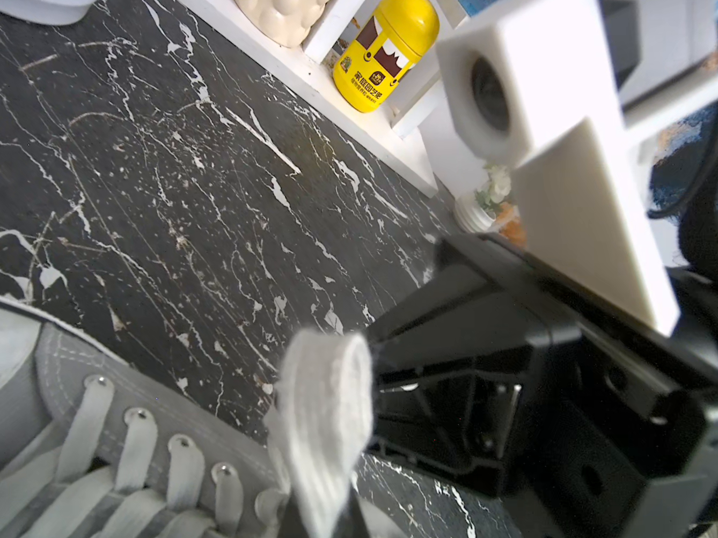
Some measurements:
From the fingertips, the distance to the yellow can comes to forty-two centimetres.
